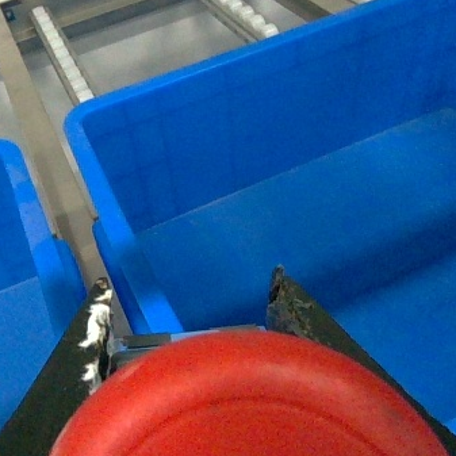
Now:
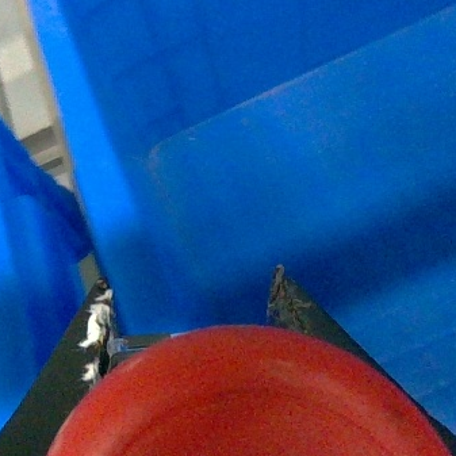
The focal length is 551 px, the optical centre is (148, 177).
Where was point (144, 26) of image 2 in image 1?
[131, 150]
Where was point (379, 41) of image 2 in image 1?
[284, 173]
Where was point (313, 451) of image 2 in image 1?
on the gripper
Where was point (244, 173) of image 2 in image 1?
[192, 257]
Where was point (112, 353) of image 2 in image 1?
on the gripper
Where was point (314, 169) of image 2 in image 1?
[241, 255]
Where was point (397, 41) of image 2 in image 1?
[295, 173]
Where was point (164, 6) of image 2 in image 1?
[144, 138]
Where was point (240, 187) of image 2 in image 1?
[189, 266]
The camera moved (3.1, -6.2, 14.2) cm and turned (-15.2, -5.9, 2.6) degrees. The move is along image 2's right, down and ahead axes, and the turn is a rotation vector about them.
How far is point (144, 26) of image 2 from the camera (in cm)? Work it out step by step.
Same point in image 1: (131, 150)
Lens distortion: small
Without the rotation = (131, 150) rotated by (15.2, 5.9, -2.6) degrees = (184, -3)
Parallax in x = 184 - 144 = 40 px
Pixels from centre = 184 - 148 = 36 px
Depth = (focal length · move right - pixels from centre · move ahead) / parallax = (551 · 3.1 - 36 · 14.2) / 40 = (1708.1 - 511.2) / 40 = 1196.9 / 40 = 29.9 cm
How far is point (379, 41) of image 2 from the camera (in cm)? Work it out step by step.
Same point in image 1: (284, 173)
Lens distortion: small
Without the rotation = (284, 173) rotated by (15.2, 5.9, -2.6) degrees = (349, 12)
Parallax in x = 349 - 379 = -30 px
Pixels from centre = 349 - 148 = 201 px
Depth = (focal length · move right - pixels from centre · move ahead) / parallax = (551 · 3.1 - 201 · 14.2) / (-30) = (1708.1 - 2854.2) / (-30) = -1146.1 / (-30) = 38.2 cm
